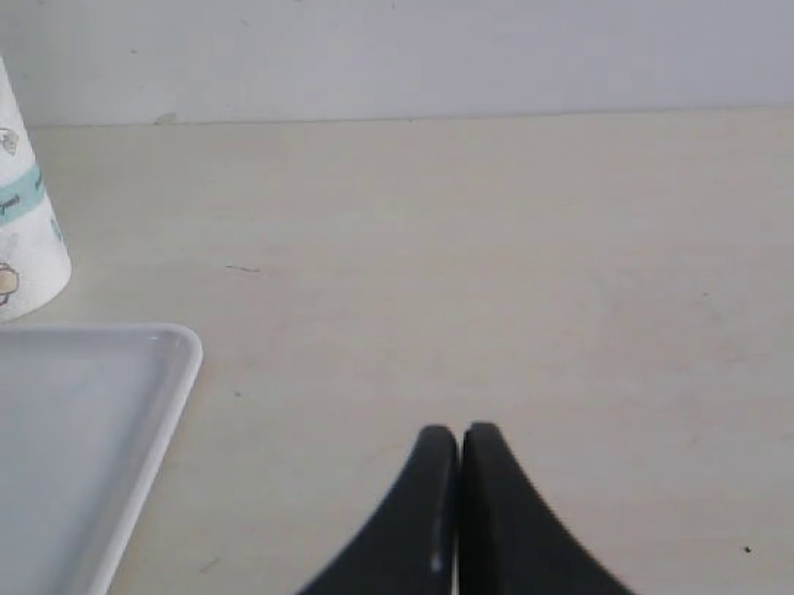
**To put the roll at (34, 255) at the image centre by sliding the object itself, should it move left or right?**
right

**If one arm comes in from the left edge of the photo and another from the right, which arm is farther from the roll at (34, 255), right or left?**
right

